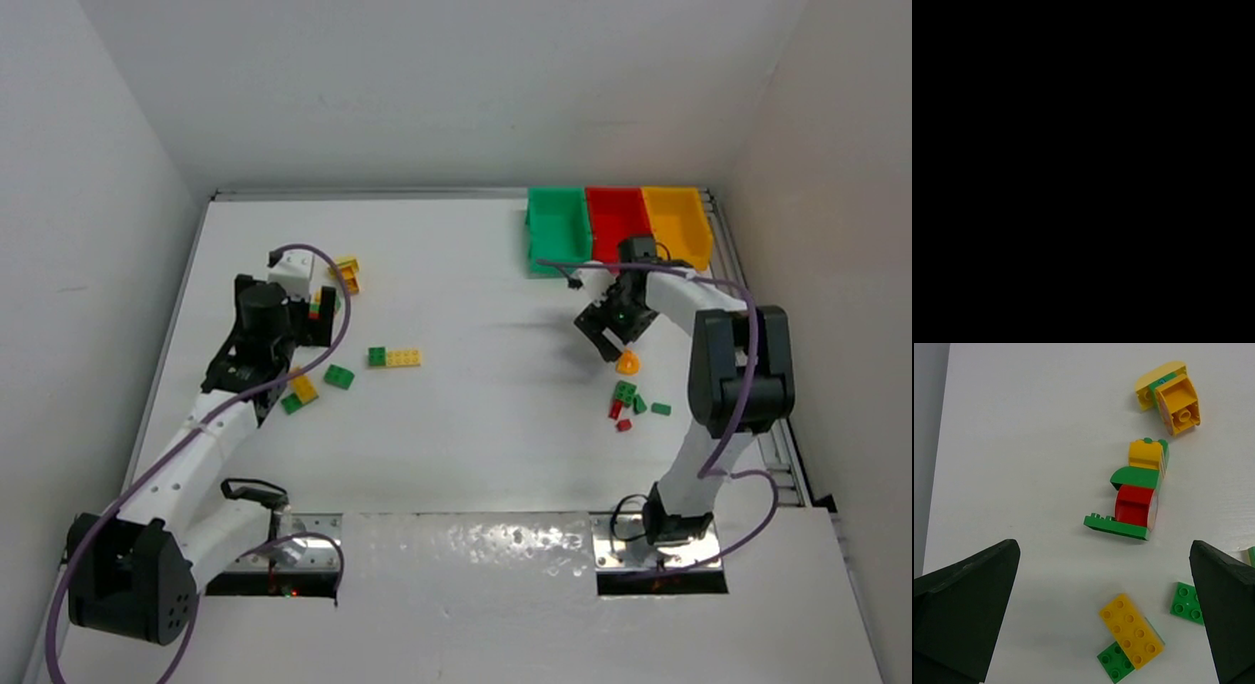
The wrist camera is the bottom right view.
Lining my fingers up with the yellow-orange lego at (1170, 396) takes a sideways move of seven centimetres to the right.
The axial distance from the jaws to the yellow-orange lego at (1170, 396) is twenty centimetres.
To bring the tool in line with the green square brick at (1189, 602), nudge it right.
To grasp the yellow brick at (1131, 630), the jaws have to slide right.
